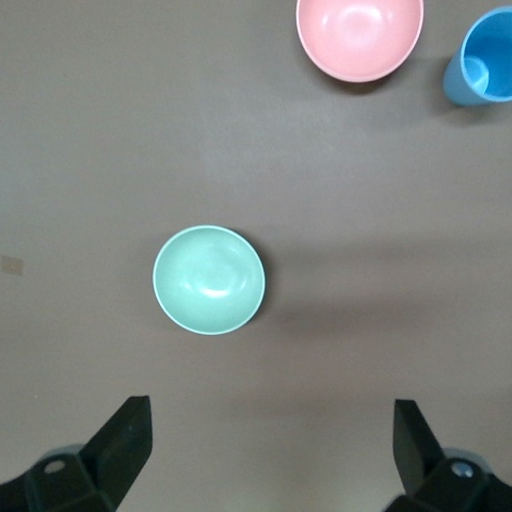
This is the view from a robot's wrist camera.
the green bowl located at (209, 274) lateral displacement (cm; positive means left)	10.8
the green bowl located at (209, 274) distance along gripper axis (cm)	37.9
